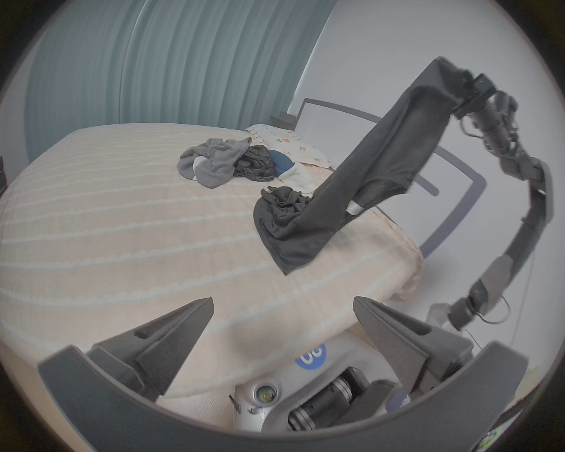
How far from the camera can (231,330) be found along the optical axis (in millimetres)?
188

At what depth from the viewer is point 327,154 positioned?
39.69 inches

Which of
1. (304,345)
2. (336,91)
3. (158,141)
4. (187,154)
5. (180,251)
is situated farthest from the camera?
(336,91)

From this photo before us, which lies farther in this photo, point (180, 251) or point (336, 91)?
point (336, 91)

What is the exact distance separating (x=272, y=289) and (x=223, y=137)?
0.974 metres

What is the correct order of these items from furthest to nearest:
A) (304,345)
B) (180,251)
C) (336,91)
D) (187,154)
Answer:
(336,91) > (187,154) > (180,251) > (304,345)

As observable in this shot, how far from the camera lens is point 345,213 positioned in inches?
10.53

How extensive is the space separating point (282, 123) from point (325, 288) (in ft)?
5.290

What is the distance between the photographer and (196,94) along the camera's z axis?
1010mm

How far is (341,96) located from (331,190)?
1130 millimetres

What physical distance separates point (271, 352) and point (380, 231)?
0.604 metres

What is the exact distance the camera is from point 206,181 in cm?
40.7

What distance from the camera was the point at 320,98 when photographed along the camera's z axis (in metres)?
1.027

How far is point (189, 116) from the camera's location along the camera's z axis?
1120 millimetres

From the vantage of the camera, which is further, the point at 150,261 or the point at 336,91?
the point at 336,91

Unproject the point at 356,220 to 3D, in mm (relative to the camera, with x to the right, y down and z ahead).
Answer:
(298, -18, 569)

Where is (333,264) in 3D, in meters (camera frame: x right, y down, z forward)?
(0.125, 0.094, 0.352)

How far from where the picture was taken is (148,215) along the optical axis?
27.3cm

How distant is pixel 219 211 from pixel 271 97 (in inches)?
64.99

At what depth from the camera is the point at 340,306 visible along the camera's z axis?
27.2 centimetres

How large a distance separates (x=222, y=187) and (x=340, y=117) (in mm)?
958

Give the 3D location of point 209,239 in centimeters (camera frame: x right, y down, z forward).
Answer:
(-14.6, 3.0, 29.2)

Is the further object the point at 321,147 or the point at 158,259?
the point at 321,147
